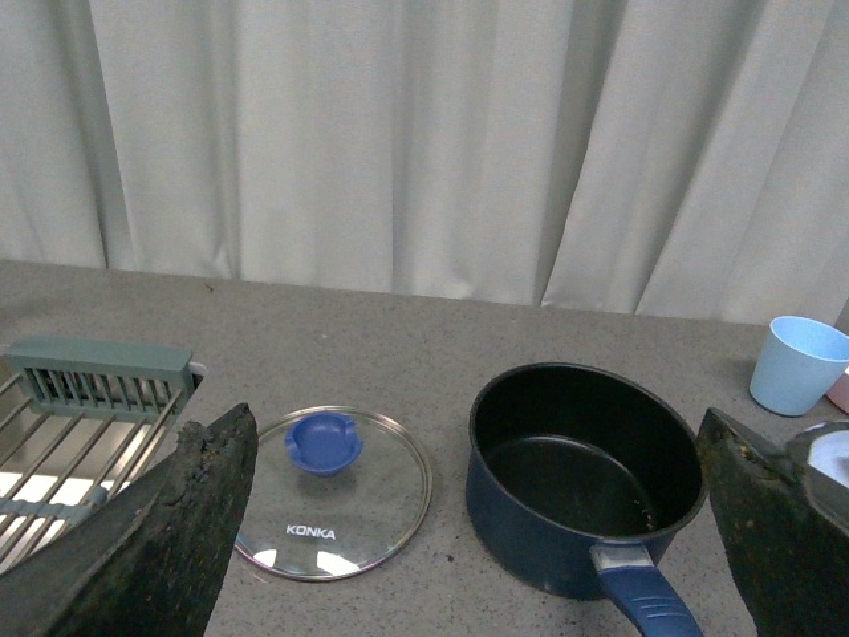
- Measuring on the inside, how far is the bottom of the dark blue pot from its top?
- 8 cm
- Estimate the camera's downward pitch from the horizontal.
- 33°
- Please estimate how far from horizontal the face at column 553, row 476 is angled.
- 4°
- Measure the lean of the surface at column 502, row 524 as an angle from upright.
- 6°
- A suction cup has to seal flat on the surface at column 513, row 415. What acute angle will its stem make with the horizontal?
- 3°
